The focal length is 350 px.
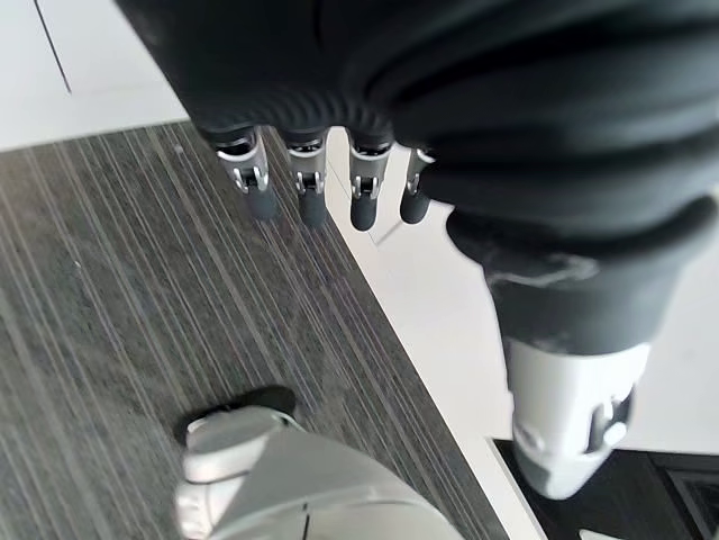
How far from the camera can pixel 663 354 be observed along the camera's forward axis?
34.5cm

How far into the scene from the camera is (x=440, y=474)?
67.6 centimetres

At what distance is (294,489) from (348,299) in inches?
22.21

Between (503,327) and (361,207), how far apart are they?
4.63 inches

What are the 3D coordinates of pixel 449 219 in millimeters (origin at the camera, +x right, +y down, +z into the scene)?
(17, -14, 69)

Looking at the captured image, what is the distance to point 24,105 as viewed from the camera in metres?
0.53

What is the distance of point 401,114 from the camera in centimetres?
6.1

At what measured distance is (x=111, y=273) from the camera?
558mm

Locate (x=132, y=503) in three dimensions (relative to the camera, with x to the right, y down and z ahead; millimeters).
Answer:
(-327, 300, 485)

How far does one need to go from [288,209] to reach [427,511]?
2.168 ft

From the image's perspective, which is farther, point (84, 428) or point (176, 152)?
point (176, 152)

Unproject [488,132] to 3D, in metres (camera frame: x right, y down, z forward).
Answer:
(0.018, -0.023, 0.051)

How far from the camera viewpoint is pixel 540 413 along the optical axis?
0.07 metres

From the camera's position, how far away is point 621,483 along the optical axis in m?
0.43

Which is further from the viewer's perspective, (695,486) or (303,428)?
(303,428)

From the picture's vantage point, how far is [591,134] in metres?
0.04

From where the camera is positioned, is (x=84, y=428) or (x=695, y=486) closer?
(x=695, y=486)

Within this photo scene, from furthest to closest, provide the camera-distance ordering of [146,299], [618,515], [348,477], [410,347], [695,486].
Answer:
[410,347], [146,299], [618,515], [695,486], [348,477]

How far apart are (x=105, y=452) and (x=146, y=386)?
98 mm

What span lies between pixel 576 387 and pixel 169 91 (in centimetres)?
79.1

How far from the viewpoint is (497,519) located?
0.69 metres

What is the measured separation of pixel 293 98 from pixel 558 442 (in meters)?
0.09

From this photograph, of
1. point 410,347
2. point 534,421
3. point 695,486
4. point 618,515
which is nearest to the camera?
point 534,421
